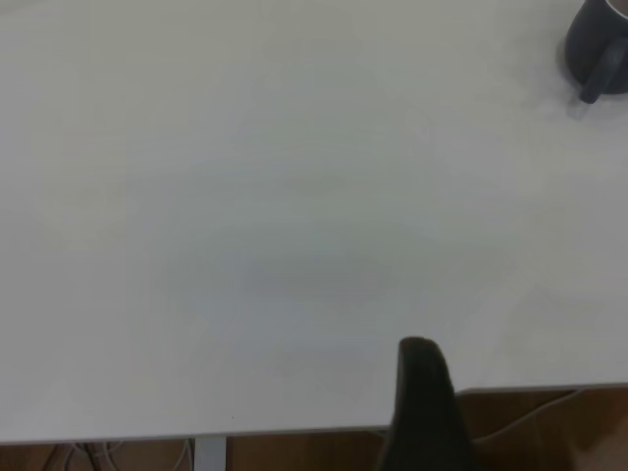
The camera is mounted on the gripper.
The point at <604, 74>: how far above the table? Approx. 2.1 in
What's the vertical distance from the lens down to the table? Approx. 18.4 in
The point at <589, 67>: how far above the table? Approx. 1.3 in
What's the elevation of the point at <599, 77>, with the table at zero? Approx. 1.9 in
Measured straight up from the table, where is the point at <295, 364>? Approx. 0.0 in
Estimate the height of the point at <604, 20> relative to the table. Approx. 2.9 in
